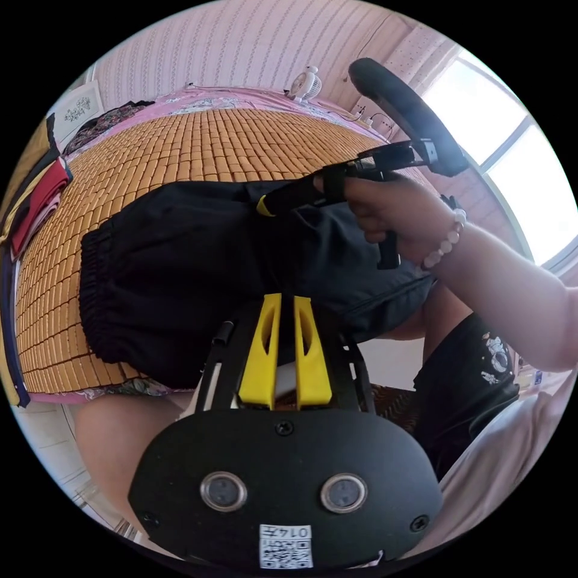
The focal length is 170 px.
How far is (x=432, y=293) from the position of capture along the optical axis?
383 millimetres

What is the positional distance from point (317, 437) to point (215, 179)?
0.387m

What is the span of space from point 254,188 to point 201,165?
0.170 meters

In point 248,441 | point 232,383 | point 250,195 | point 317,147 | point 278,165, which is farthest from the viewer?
point 317,147

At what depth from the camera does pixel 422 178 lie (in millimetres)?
819

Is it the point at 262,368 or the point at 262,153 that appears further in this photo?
the point at 262,153

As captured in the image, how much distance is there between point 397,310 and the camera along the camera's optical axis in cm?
28.1

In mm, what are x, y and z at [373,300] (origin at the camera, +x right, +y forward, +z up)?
(138, 262, -11)

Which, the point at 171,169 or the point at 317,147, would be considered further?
the point at 317,147

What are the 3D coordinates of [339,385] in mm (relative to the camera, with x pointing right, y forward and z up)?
(21, 64, -38)

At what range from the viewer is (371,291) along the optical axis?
0.864ft

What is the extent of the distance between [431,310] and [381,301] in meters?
0.258

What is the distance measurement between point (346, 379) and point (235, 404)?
48mm

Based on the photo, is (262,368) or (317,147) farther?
(317,147)

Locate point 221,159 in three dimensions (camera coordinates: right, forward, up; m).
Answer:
(-0.163, 0.304, 0.318)

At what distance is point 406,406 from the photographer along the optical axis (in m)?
0.297

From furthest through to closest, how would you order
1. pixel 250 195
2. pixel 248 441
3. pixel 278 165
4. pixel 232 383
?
pixel 278 165, pixel 250 195, pixel 232 383, pixel 248 441

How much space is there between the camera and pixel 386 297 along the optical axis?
0.272m

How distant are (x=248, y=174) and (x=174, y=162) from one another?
194 mm

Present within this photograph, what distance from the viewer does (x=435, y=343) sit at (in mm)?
314

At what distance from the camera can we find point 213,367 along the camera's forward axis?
0.069 meters

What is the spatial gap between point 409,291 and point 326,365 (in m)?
0.318

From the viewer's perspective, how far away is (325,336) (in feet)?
0.287
